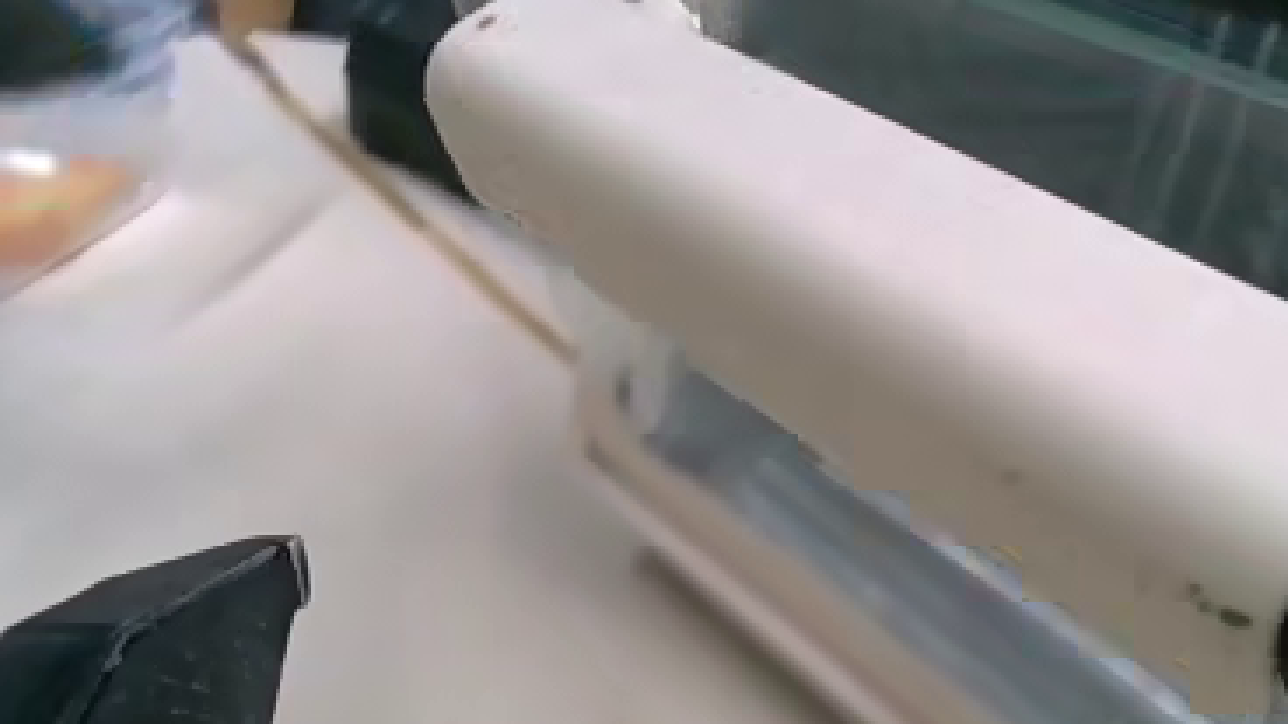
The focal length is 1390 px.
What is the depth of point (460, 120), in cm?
15.5
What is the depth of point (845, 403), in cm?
12.1
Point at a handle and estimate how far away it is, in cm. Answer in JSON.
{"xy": [936, 334], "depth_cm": 11.1}
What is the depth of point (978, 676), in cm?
24.0
